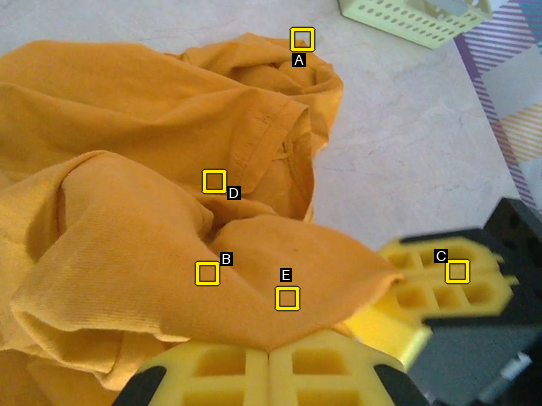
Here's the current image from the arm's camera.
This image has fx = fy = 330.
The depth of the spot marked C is thirteen centimetres.
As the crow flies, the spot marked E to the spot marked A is thirty-five centimetres.
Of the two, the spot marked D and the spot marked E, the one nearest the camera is the spot marked E.
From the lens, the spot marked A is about thirty-six centimetres away.
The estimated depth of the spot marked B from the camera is eight centimetres.
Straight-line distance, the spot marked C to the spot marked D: eighteen centimetres.
